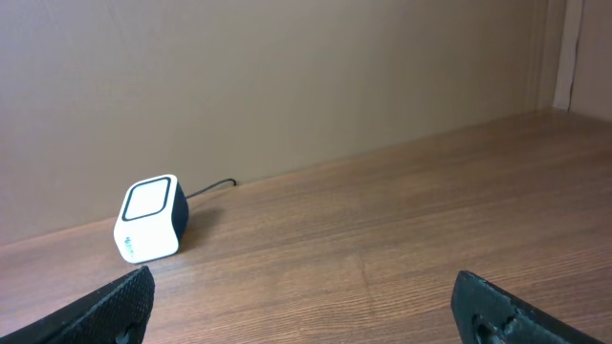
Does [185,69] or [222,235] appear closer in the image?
[222,235]

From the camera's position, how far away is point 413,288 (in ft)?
1.023

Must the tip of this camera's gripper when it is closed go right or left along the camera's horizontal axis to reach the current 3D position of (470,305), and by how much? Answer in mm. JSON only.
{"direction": "right", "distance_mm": 46}

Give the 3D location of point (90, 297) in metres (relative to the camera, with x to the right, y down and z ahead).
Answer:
(-0.050, 0.030, 0.072)

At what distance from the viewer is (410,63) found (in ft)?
1.864

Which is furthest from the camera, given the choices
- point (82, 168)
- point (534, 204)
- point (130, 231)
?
point (82, 168)

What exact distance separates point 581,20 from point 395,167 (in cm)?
42.6

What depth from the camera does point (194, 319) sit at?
341mm

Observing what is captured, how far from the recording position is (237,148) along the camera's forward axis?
607mm

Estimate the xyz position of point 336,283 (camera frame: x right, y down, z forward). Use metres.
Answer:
(0.036, 0.124, 0.342)

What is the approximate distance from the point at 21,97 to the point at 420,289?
27.21 inches

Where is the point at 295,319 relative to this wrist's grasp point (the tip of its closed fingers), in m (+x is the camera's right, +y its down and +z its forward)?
(-0.007, 0.115, 0.216)

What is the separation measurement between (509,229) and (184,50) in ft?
1.788

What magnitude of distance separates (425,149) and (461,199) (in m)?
0.181

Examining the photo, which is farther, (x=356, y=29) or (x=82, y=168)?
(x=82, y=168)

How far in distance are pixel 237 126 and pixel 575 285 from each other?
1.701 ft

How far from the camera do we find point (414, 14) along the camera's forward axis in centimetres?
53.4

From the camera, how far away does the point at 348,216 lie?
17.81 inches

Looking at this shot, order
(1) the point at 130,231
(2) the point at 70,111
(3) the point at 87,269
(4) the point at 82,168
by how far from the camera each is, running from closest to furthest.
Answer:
(1) the point at 130,231, (3) the point at 87,269, (2) the point at 70,111, (4) the point at 82,168

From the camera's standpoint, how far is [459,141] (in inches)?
23.00

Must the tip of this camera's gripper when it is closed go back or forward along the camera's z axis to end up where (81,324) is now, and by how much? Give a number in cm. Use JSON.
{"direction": "back", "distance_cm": 3.0}

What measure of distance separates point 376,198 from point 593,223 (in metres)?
0.249

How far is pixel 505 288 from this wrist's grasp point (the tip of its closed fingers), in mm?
281

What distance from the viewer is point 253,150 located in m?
0.612

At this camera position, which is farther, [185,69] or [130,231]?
[185,69]

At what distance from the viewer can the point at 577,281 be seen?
277 mm

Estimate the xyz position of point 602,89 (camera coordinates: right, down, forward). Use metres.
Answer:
(0.526, -0.143, 0.540)
